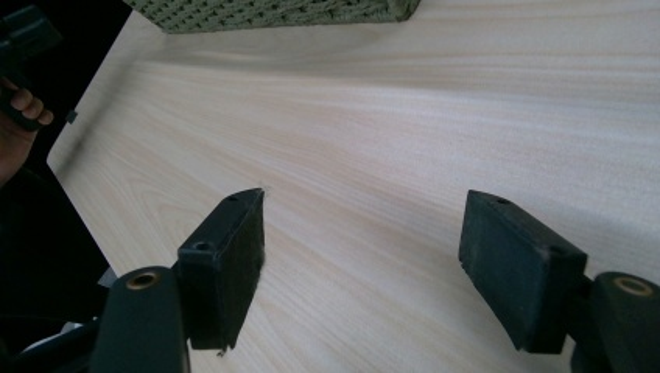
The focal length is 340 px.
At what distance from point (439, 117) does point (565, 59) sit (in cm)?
5.3

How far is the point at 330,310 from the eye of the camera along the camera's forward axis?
6.27 inches

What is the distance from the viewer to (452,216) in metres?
0.14

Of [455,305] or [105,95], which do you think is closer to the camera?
[455,305]

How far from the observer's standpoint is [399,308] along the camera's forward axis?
0.14 m

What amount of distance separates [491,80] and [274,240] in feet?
0.46

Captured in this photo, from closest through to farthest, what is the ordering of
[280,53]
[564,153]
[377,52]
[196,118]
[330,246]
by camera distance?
[564,153]
[330,246]
[377,52]
[280,53]
[196,118]

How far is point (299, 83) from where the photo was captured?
0.24 meters

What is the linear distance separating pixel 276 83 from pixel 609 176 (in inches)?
8.16

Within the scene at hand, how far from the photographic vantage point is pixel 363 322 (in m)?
0.15

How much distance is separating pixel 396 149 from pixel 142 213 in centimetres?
24.8

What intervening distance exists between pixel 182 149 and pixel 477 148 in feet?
0.83

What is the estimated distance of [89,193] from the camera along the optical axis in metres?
0.41

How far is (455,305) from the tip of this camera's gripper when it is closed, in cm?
5.8

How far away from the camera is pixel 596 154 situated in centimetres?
11.9

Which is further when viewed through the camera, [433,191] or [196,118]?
[196,118]

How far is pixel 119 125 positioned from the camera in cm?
43.1

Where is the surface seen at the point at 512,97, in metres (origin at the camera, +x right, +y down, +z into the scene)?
(0.079, -0.038, 0.144)

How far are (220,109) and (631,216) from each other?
0.27 meters

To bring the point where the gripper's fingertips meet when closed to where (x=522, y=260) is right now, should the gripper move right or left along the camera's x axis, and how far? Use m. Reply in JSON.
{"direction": "right", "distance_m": 0.032}

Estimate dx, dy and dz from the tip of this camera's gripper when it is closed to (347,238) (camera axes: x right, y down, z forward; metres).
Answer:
(0.000, 0.019, 0.055)

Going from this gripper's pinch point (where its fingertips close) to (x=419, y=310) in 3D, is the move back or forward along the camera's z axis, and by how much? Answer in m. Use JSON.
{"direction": "forward", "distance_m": 0.023}

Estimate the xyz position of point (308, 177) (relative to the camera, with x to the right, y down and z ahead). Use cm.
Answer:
(-1.2, -0.5, 19.8)

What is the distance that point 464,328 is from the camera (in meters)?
0.12

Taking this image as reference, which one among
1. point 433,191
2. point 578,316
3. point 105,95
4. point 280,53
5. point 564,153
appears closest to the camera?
point 578,316

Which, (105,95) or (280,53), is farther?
(105,95)

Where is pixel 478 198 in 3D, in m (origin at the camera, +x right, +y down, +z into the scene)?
(0.041, 0.003, 0.092)
